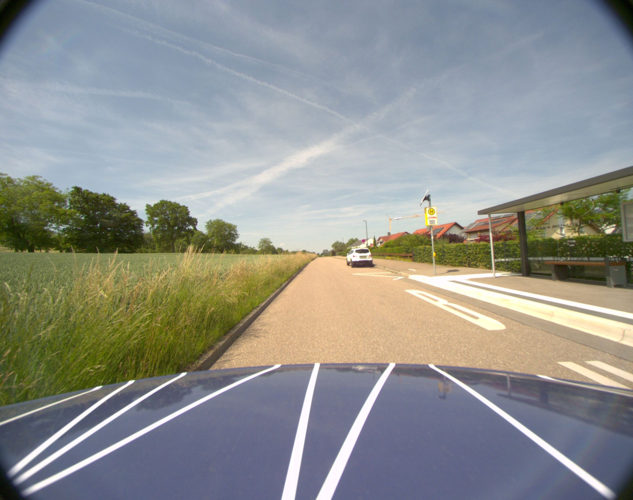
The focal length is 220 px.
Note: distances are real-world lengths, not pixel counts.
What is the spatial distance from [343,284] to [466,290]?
5.01 meters

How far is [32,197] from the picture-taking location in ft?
120

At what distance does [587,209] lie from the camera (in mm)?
7716

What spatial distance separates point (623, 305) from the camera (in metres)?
4.62

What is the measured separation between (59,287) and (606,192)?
12.2 m

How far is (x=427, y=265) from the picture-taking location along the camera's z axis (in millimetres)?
15981

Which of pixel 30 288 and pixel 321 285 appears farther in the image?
pixel 321 285

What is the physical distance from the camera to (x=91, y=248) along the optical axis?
133 feet

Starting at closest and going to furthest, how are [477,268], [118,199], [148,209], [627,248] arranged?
[627,248], [477,268], [118,199], [148,209]

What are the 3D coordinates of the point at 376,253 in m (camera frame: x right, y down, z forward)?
(8.68, 0.10, 33.05)

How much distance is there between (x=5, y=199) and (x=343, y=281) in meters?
52.7

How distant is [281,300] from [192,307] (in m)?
4.42

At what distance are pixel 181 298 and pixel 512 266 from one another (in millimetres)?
12002

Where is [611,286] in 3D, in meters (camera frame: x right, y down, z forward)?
(7.24, 0.83, 5.49)

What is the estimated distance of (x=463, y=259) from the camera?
12.7 metres

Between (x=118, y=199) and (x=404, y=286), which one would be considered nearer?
(x=404, y=286)

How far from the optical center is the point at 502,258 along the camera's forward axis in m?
9.95

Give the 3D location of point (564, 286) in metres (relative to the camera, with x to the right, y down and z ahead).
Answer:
(7.49, 1.02, 6.74)

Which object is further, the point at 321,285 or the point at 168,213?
the point at 168,213

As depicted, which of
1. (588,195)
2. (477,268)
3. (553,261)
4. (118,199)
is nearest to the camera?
(588,195)

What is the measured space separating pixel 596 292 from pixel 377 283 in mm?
6451

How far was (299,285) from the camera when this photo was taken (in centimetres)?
1088

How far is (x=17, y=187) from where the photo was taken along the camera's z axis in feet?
126
